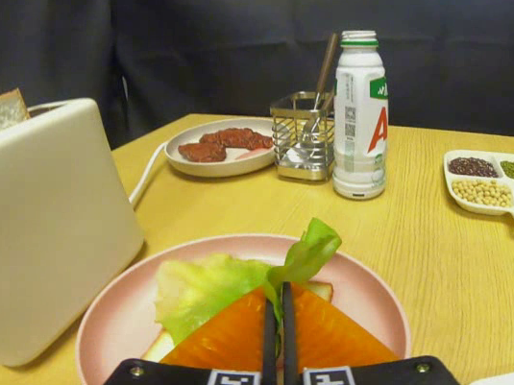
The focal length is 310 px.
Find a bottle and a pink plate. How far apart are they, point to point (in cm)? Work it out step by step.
Bottle: at (358, 176), depth ≈ 33.5 cm
Pink plate: at (119, 329), depth ≈ 17.3 cm
Difference in the image plane ≈ 23.4 cm
Depth difference = 33.5 - 17.3 = 16.2 cm
Total distance = √(difference in the image plane² + depth difference²) = √(23.4² + 16.2²) = 28.5 cm
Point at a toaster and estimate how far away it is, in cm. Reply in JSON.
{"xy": [29, 243], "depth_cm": 15.5}
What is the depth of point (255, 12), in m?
0.620
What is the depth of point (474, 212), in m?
0.287
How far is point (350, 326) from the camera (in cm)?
10.0
